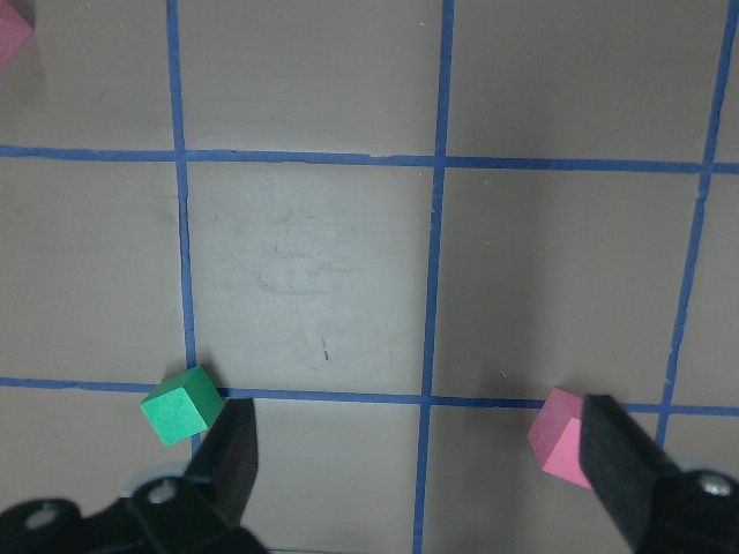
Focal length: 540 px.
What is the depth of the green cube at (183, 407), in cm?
54.0
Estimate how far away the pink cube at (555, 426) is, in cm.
50.9
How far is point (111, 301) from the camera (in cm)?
53.8
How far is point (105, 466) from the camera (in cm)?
58.3
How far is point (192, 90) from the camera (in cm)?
48.6
